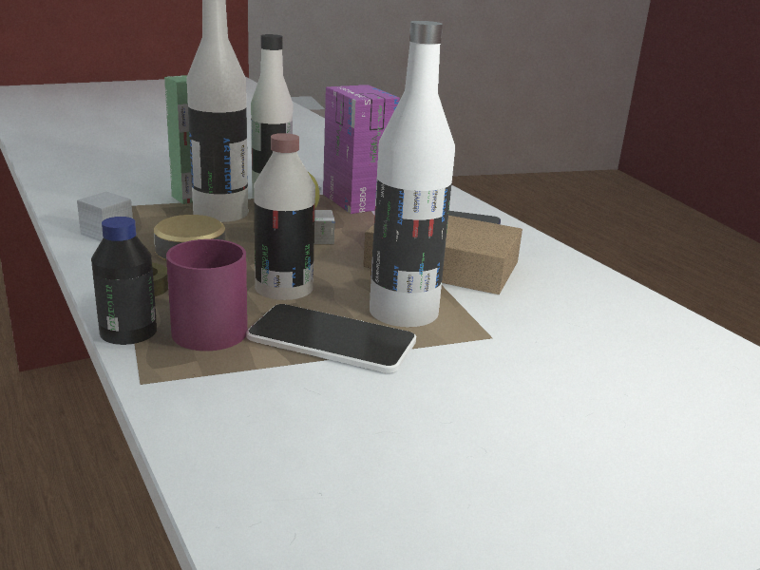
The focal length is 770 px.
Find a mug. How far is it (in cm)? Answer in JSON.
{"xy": [207, 294], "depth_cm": 72.1}
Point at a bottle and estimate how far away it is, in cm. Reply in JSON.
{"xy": [284, 223], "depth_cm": 81.6}
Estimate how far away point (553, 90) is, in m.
3.793
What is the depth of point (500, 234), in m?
0.945
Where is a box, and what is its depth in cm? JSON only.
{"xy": [354, 143], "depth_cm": 107.1}
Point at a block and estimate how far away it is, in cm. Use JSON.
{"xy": [101, 211], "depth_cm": 95.1}
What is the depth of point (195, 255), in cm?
77.5
